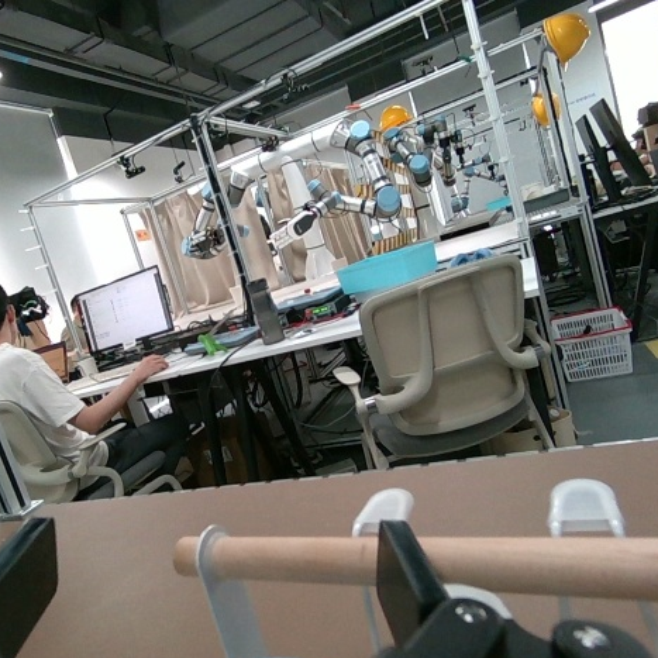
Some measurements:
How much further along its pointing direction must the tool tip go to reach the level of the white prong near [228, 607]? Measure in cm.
2.0
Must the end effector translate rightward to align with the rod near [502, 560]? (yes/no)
yes
